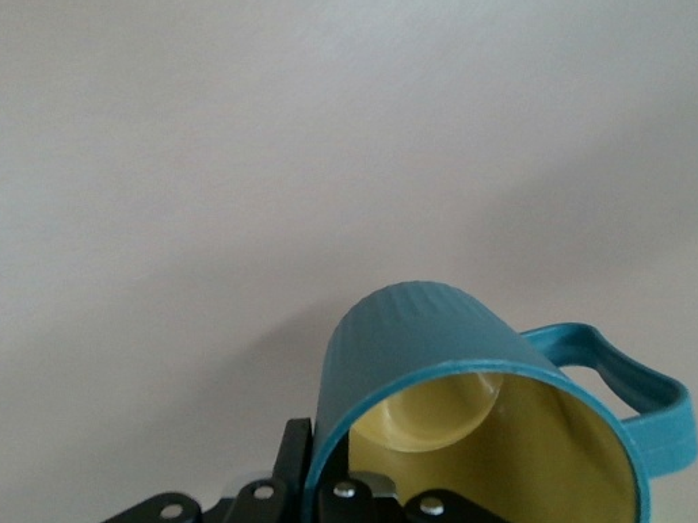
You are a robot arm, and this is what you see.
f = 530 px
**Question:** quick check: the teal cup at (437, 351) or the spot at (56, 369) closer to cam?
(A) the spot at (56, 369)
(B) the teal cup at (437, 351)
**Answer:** B

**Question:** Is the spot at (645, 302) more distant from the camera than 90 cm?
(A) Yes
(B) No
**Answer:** B

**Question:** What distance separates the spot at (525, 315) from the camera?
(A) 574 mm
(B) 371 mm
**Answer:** B

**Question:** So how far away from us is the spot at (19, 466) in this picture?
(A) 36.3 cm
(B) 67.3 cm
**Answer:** A

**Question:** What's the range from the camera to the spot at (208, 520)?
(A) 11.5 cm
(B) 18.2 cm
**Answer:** A

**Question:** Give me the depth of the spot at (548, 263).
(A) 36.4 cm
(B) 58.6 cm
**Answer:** A

